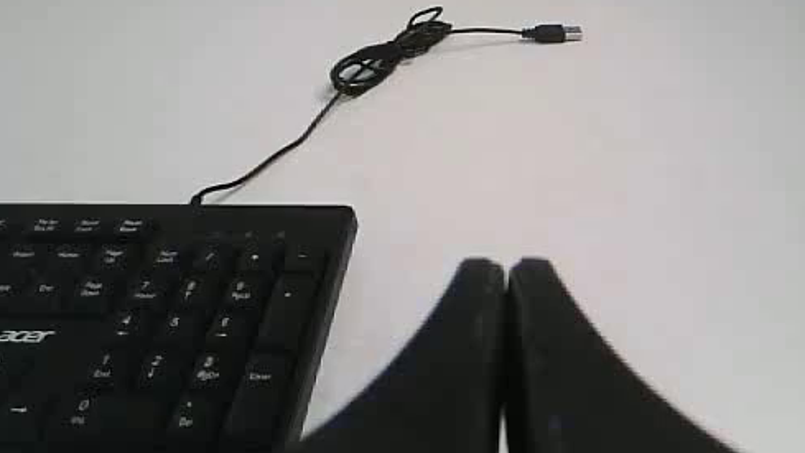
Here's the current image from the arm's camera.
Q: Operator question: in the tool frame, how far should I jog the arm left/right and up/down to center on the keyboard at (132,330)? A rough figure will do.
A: 14 centimetres to the left, 10 centimetres down.
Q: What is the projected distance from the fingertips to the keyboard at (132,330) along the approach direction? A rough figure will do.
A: 16 centimetres.
